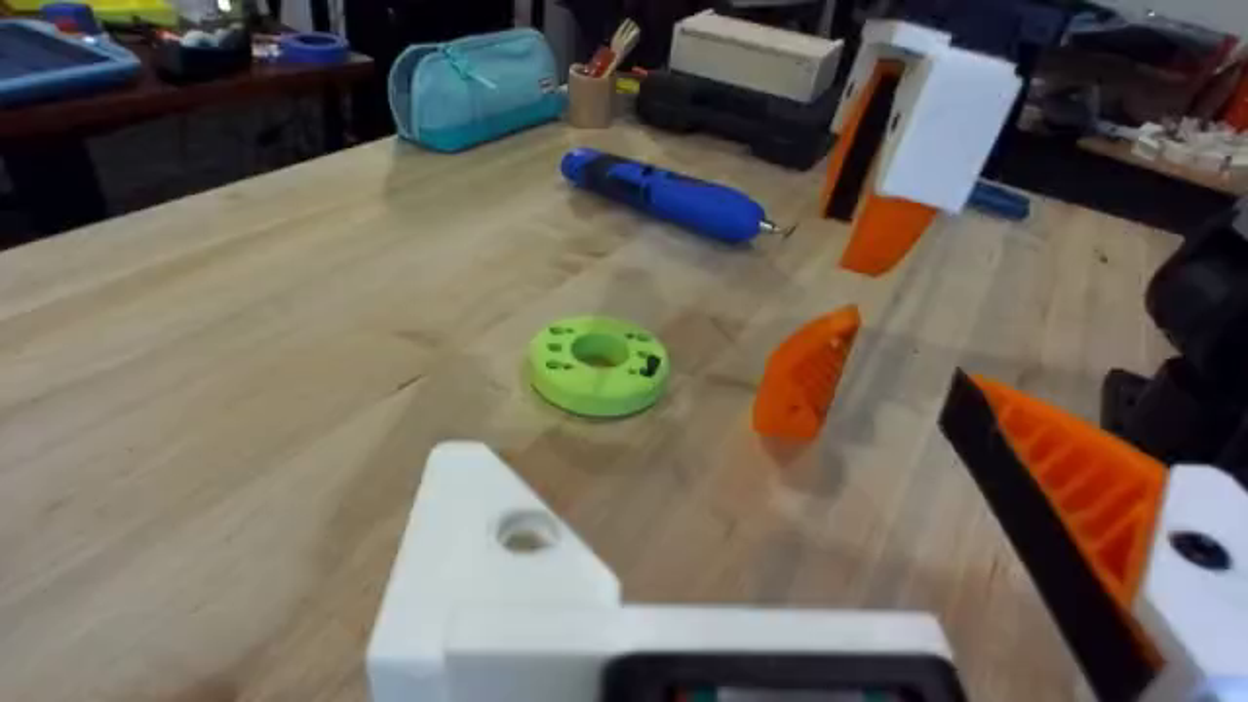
1. Along whichever side is longest, how long is the blue screwdriver? I need it in cm.
22.1
2. 7 cm: is the blue screwdriver wider than that? True or false?
False.
3. What's the depth to the green disc? I need it in cm.
46.9
4. The blue screwdriver — depth? I need it in cm.
64.5
